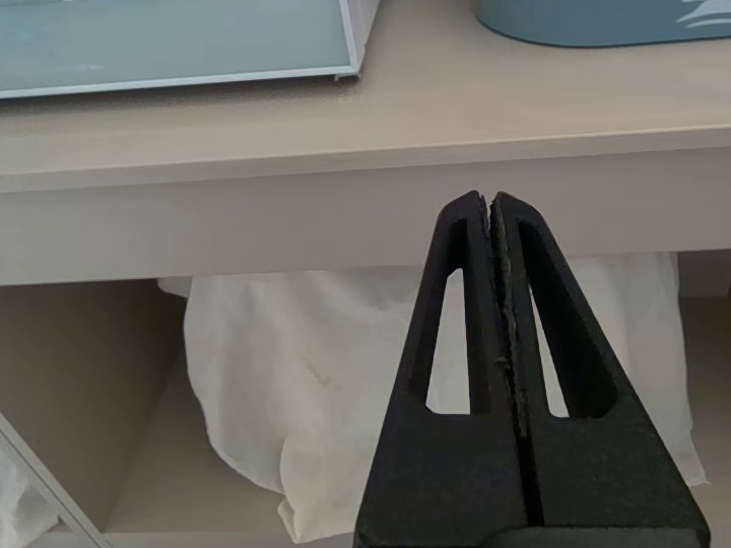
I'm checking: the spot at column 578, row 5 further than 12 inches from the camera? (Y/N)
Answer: Y
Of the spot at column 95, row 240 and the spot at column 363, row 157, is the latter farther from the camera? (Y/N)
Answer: N
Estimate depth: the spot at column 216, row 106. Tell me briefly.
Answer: I'd say 18.7 inches.
